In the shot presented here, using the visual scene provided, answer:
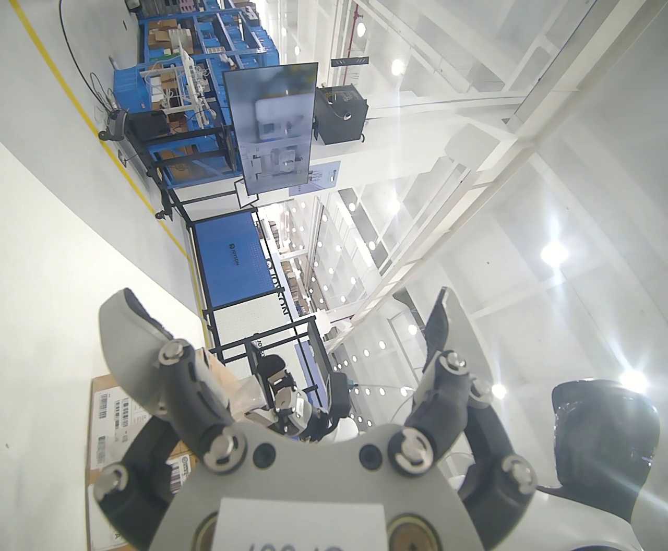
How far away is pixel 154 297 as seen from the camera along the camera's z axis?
2.098 ft

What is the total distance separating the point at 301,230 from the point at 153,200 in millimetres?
3511

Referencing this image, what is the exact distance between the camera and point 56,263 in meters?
0.328

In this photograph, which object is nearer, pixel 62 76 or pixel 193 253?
pixel 62 76

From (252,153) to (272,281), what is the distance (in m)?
1.765

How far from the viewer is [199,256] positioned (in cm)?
381.1

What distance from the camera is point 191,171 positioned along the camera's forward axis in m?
3.230

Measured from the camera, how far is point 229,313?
3.534 metres

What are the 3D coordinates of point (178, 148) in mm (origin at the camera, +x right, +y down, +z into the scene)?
(-1668, -1559, 2885)

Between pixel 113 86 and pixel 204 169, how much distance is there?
1.204 metres

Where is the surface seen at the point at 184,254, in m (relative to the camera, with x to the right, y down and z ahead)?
(-1.841, -0.353, 3.375)

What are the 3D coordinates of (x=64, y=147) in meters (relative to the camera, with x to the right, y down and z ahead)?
(-1.502, -0.782, 1.346)

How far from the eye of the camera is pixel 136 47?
3525 millimetres

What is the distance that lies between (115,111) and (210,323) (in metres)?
2.534

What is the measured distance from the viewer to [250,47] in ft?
13.065

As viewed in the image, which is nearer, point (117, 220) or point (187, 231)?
point (117, 220)

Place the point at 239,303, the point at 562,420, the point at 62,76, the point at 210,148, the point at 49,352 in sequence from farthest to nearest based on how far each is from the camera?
the point at 239,303 → the point at 210,148 → the point at 62,76 → the point at 562,420 → the point at 49,352

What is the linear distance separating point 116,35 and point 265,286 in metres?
3.616

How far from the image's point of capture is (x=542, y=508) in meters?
0.366

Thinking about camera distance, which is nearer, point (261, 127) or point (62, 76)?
point (62, 76)

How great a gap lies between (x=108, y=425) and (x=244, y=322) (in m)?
3.304

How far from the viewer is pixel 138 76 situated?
2428 millimetres

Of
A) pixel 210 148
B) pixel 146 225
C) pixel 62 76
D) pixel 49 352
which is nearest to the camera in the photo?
pixel 49 352
